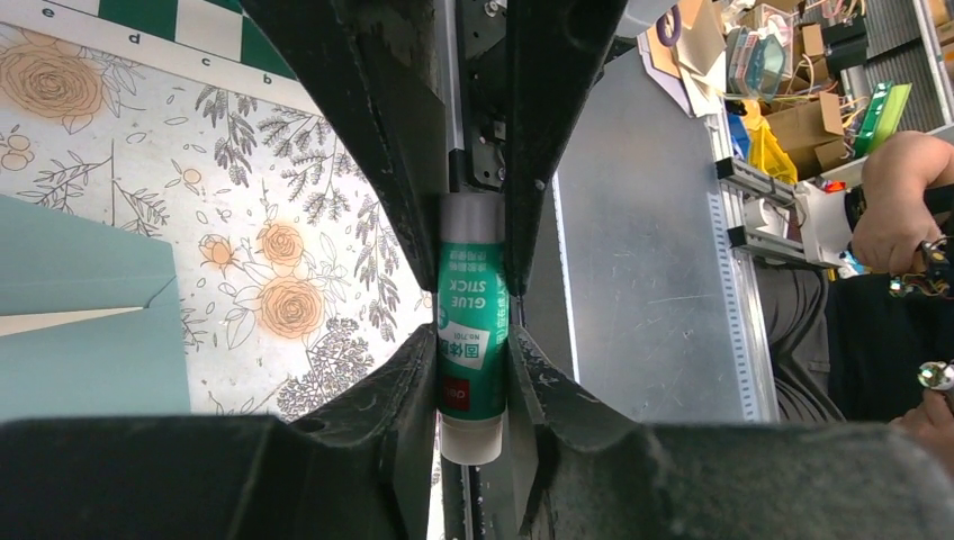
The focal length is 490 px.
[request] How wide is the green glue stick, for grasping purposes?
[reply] 0.7 inches
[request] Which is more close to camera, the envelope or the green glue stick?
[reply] the green glue stick
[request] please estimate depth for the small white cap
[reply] 5.2 inches
